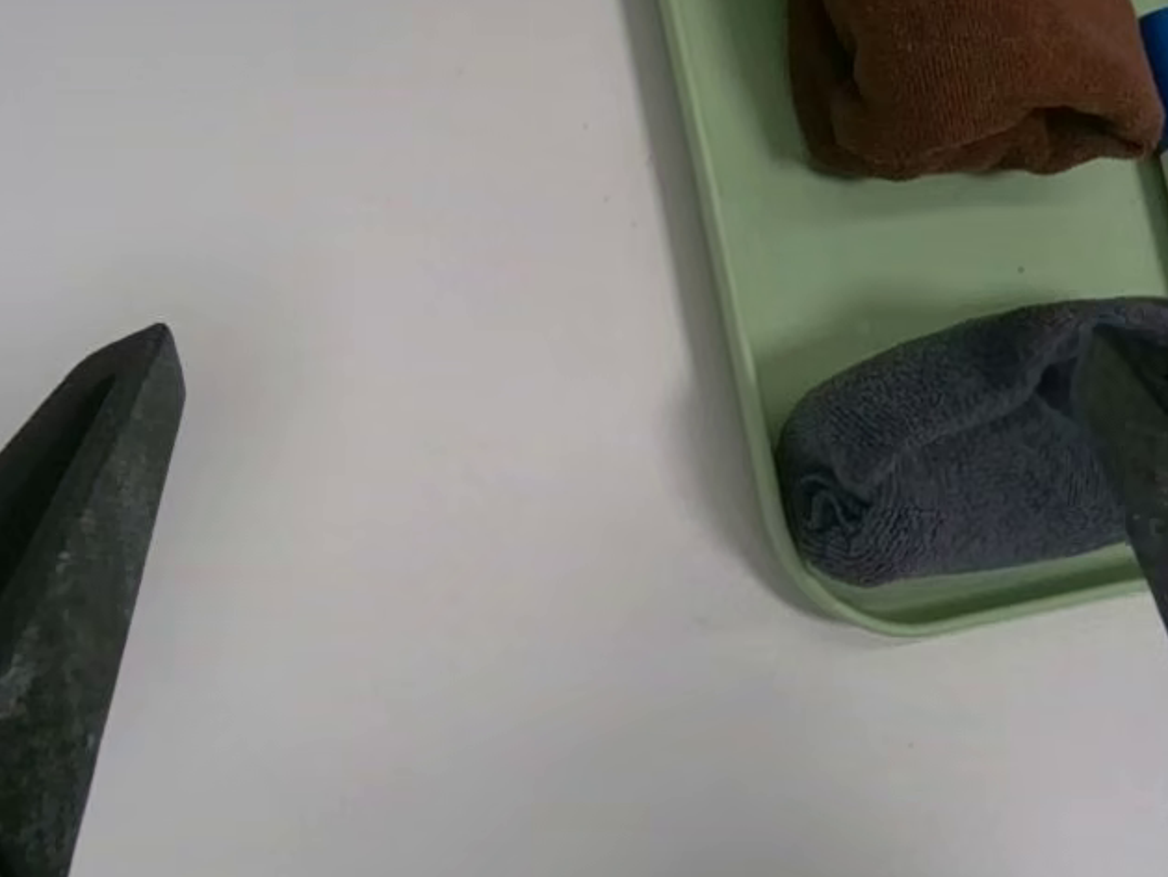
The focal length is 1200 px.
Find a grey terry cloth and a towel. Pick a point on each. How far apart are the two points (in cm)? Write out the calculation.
Grey terry cloth: at (940, 472), depth ≈ 25.0 cm
Towel: at (964, 51), depth ≈ 26.7 cm
Difference across the image ≈ 9.4 cm
Depth difference = 26.7 - 25.0 = 1.7 cm
Distance = sqrt(difference across the image^2 + depth difference^2) = sqrt(9.4^2 + 1.7^2) = 9.6 cm
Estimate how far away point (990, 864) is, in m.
0.291
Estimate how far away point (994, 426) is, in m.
0.256
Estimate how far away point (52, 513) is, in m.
0.092
